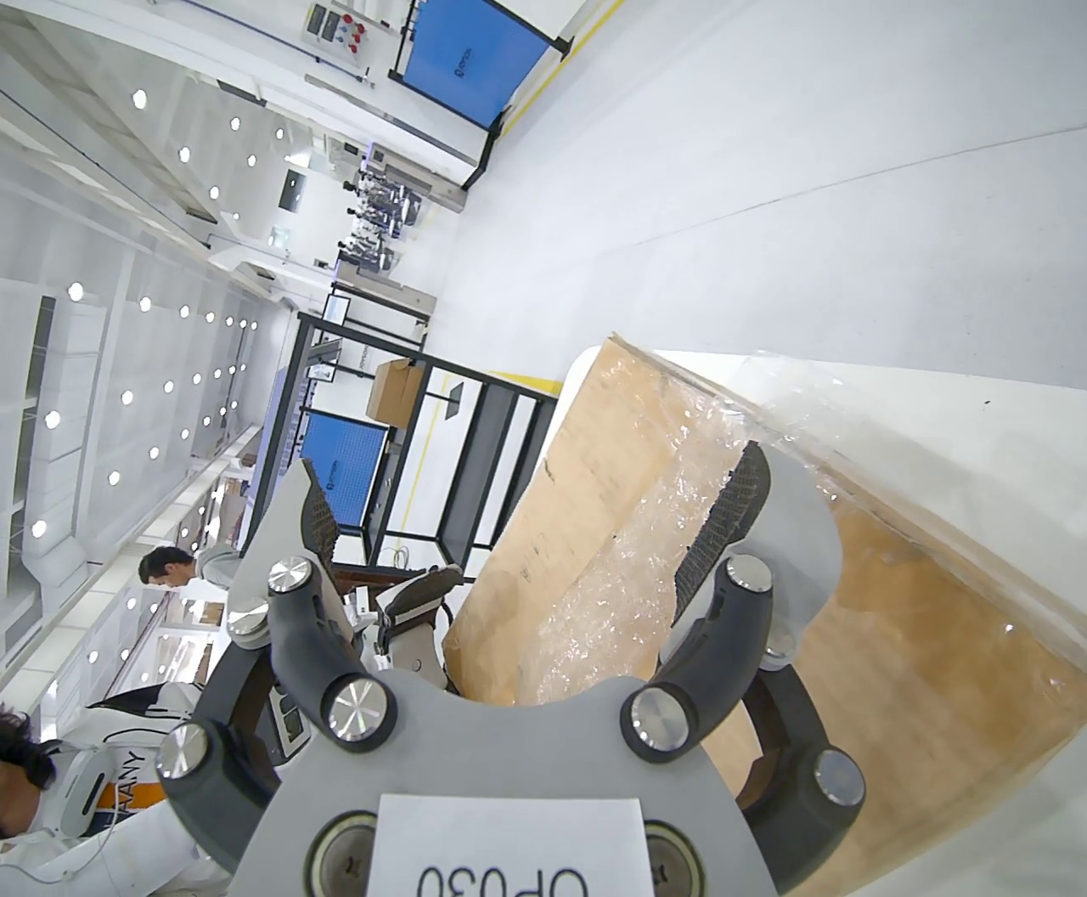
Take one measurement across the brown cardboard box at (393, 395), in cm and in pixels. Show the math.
True size ≈ 21.4 cm
Endpoints: (385, 422), (404, 359)
Size in pixels = sqrt((404 - 385)^2 + (422 - 359)^2) = 66 px
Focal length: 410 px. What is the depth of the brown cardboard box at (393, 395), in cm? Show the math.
Depth = focal length * true size / size in pixels = 410 * 21.4 / 66 = 132.9 cm
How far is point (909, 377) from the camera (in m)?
0.233
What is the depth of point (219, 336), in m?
5.121
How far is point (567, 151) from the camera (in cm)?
229.8
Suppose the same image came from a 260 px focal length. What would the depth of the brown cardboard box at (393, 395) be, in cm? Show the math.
Depth = focal length * true size / size in pixels = 260 * 21.4 / 66 = 84.3 cm
